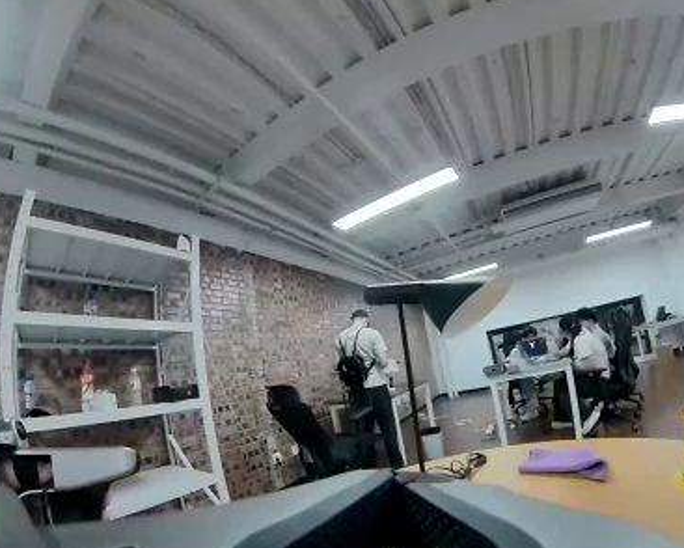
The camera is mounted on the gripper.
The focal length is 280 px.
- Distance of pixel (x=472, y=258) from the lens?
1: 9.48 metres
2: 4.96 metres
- 2
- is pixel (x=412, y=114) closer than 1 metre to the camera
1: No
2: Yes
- 1
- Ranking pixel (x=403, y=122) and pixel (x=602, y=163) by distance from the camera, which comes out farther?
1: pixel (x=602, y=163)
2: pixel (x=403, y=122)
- 1
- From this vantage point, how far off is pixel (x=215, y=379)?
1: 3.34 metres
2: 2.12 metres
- 2
